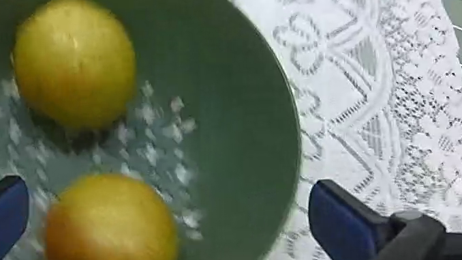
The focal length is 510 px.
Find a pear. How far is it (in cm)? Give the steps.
Position in the image: (74, 61)
Endpoints: (12, 64), (135, 64)
Apparent size = 135 − 12 = 123 px
True size ≈ 6.6 cm
Depth = focal length × true size / apparent size = 510 × 6.6 / 123 = 27.4 cm
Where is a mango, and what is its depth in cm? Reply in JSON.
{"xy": [112, 241], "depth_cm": 19.5}
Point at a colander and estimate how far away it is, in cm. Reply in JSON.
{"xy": [247, 82], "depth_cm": 26.0}
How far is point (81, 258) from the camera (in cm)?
19.3
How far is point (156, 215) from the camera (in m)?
0.209
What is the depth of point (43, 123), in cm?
28.8
